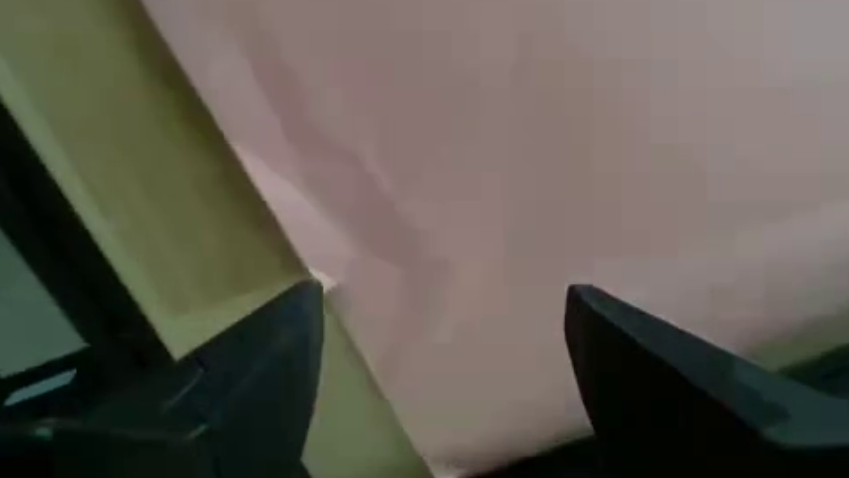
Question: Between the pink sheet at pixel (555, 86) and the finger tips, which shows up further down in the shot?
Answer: The finger tips are further down in the shot.

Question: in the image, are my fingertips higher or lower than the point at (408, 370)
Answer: In the image, the fingertips appear higher than the point at (408, 370).

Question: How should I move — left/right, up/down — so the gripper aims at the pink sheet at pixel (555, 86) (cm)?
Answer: Correction is 3.1 cm to the right and 3.3 cm up.

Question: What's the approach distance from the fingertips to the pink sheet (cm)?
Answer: The pink sheet is 5.9 cm ahead.

